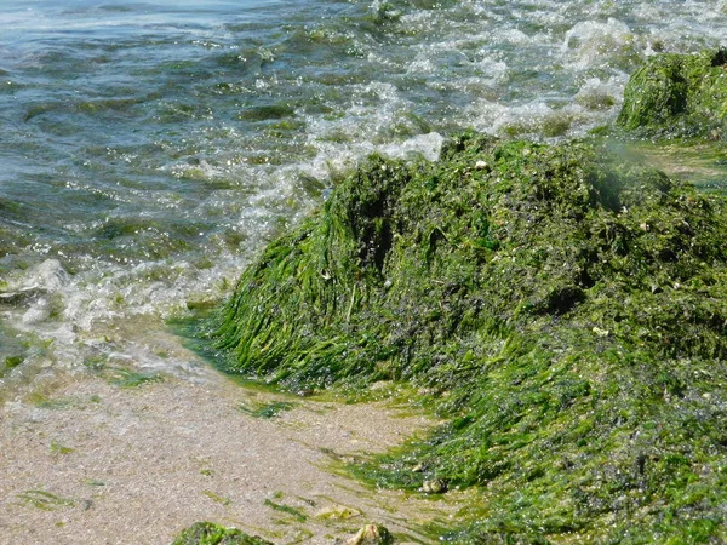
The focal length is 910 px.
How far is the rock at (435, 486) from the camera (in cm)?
384.6
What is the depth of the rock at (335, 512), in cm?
360.5
